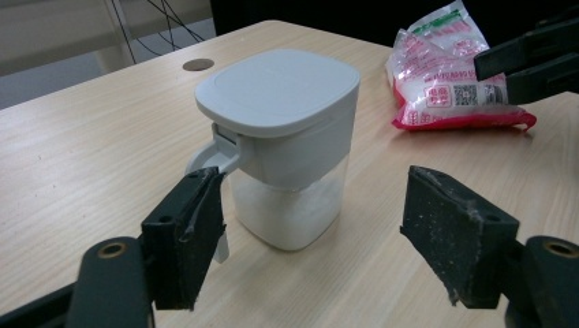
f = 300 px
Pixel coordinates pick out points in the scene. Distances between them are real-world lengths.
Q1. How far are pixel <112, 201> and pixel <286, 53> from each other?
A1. 0.190 m

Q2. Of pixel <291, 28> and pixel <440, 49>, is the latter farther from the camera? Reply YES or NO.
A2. NO

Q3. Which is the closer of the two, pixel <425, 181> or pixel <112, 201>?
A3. pixel <425, 181>

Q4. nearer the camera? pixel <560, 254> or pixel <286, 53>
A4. pixel <560, 254>

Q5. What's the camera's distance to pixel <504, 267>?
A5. 0.068 m

